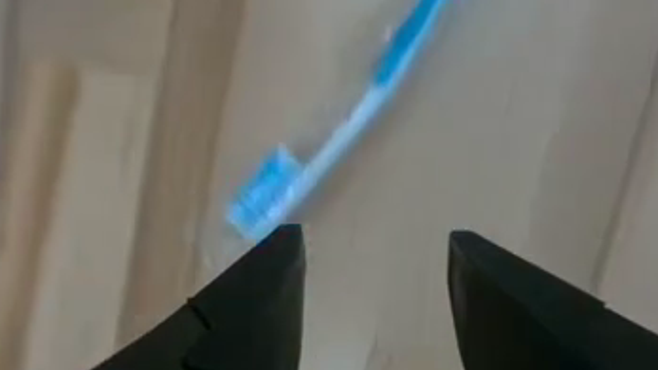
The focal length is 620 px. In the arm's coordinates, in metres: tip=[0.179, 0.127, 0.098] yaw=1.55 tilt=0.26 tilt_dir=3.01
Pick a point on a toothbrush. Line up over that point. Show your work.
Toothbrush: pixel (285, 181)
Going straight down, the gripper lands at: (345, 176)
Error right in the picture ≈ -0.020 m
Error up in the picture ≈ 0.000 m
Picture right, in the arm's axes = (cos(yaw), sin(yaw)) = (cos(1.55), sin(1.55)) = (0.021, 1.000)
Picture up, in the arm's axes = (-sin(yaw), cos(yaw)) = (-1.000, 0.021)
Move = error right × picture right + error up × picture up = -0.020 × (0.021, 1.000) + 0.000 × (-1.000, 0.021) = (0.000, -0.020) m
Goal = tip + move = (0.179, 0.127) + (0.000, -0.020) = (0.179, 0.107) m
Length of the move = √(0.000² + (-0.020)²) = 0.02000 m
Already lined up (within 0.02 m)? 0.02000 ≥ 0.02, so no
